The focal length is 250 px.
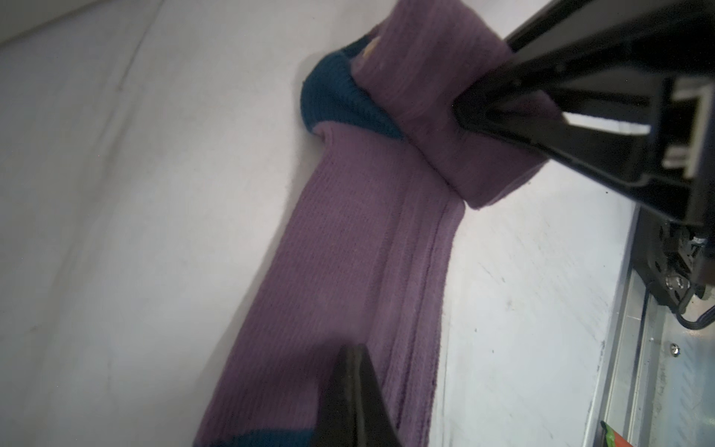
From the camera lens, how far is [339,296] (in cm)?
9.9

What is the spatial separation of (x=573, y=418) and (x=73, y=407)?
0.778 feet

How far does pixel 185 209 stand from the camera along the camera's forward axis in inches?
3.40

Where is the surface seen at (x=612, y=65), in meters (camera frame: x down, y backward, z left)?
(-0.033, -0.058, -0.060)

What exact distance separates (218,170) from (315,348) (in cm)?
7.1

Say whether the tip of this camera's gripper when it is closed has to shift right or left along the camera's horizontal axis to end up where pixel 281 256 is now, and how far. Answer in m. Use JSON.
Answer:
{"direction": "left", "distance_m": 0.026}

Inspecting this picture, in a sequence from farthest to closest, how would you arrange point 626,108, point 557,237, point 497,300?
1. point 557,237
2. point 497,300
3. point 626,108

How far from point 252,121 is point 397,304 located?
0.093m

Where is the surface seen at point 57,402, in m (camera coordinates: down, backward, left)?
(0.047, -0.068, 0.081)

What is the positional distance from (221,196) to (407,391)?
0.343ft

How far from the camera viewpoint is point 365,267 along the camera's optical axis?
0.105m

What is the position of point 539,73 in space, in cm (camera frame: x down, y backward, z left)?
(-4.0, -7.4, -5.5)

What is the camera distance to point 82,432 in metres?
0.069

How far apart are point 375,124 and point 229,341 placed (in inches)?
3.87

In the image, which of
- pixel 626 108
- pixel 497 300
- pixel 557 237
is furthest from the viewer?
pixel 557 237

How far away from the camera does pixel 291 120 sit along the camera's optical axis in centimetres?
10.7

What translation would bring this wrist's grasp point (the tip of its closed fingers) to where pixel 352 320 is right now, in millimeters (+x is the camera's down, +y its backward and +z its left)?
(-12, -6, 0)

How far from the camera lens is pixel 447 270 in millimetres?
131

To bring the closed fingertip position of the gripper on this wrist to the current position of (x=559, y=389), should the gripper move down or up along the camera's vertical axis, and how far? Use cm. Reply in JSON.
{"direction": "down", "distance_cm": 4.7}

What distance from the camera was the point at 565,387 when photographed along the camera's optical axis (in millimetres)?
155

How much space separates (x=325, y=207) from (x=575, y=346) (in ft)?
0.623

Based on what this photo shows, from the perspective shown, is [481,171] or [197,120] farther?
[481,171]

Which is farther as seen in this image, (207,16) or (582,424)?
(582,424)

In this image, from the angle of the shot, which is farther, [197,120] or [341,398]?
[197,120]

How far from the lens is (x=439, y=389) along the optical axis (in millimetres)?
118

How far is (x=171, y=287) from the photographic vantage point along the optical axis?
0.082 m

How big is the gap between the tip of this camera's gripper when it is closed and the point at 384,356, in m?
0.017
